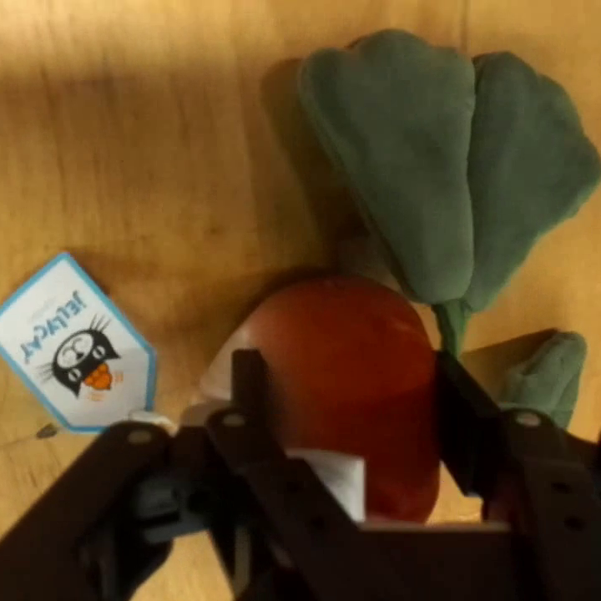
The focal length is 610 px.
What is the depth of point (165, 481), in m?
0.11
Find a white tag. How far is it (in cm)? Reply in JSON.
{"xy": [75, 345], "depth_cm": 18.1}
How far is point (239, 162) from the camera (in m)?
0.18
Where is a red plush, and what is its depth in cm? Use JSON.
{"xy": [364, 359], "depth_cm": 14.8}
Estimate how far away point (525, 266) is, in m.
0.23
